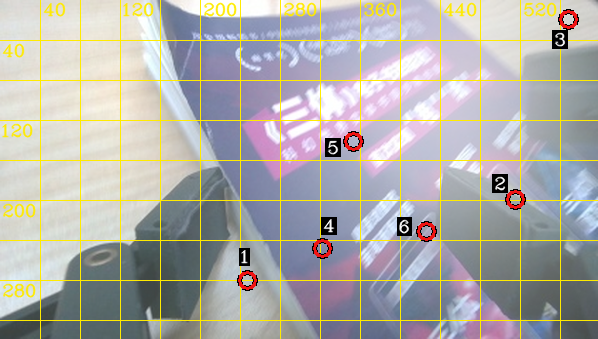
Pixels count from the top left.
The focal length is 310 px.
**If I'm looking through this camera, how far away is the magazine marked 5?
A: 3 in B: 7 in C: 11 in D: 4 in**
D

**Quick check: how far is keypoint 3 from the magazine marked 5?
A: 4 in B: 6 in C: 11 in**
C

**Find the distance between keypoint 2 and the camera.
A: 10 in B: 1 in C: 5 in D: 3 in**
D

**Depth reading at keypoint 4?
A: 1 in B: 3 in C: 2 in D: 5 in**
B

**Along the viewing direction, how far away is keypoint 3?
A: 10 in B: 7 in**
A

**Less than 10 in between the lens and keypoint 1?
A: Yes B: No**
A

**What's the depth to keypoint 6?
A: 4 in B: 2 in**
A

